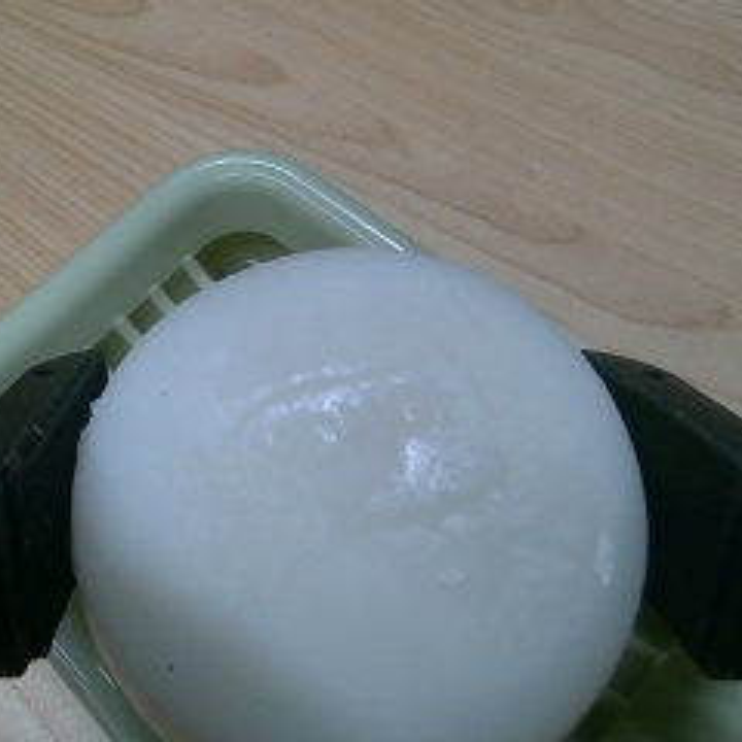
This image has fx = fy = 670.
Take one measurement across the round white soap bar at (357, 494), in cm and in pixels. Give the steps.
True size ≈ 6.4 cm
Opposite edges: (75, 494), (641, 494)
Size in the image = 641 - 75 = 566 px
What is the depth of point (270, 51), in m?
0.177
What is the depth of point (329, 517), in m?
0.069
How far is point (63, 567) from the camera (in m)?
0.079
